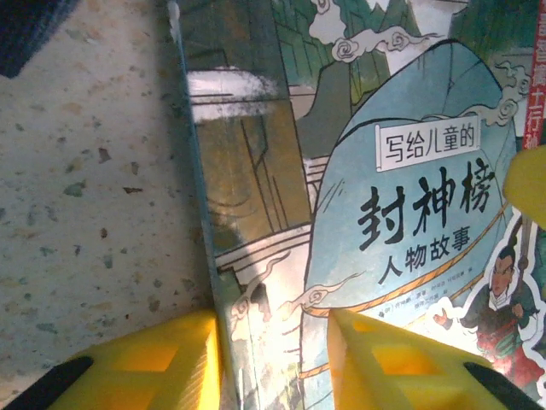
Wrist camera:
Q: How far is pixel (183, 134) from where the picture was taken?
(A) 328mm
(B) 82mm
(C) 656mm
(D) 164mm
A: (B) 82mm
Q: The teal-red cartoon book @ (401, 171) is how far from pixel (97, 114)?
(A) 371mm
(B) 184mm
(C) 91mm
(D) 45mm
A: (C) 91mm
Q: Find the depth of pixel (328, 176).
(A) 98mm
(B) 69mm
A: (A) 98mm
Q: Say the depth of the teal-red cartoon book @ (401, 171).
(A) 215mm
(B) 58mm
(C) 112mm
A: (C) 112mm
